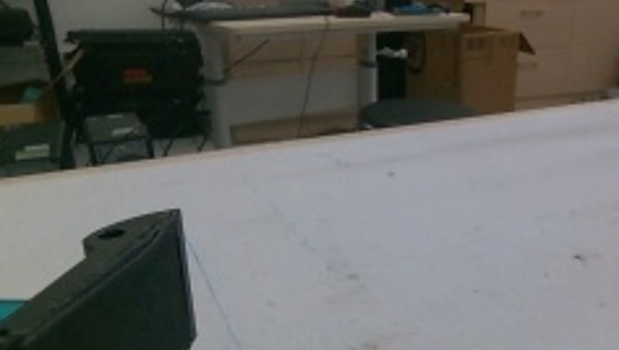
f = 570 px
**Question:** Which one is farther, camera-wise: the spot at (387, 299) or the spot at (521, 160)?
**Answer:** Depth comparison of the spot at (387, 299) and the spot at (521, 160): the farther is the spot at (521, 160).

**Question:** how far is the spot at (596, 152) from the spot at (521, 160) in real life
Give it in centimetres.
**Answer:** The spot at (521, 160) and the spot at (596, 152) are 7.0 cm apart.

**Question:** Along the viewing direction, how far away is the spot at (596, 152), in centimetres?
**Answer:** Along the camera's viewing axis, the spot at (596, 152) is 42.4 cm out.

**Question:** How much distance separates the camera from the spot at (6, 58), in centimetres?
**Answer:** The distance from the camera to the spot at (6, 58) comes out to 275.5 cm.

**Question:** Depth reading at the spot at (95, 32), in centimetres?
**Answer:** The spot at (95, 32) is at a depth of 263.1 cm.

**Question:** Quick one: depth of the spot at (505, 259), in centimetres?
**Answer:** The z-distance from the camera to the spot at (505, 259) is 27.1 cm.

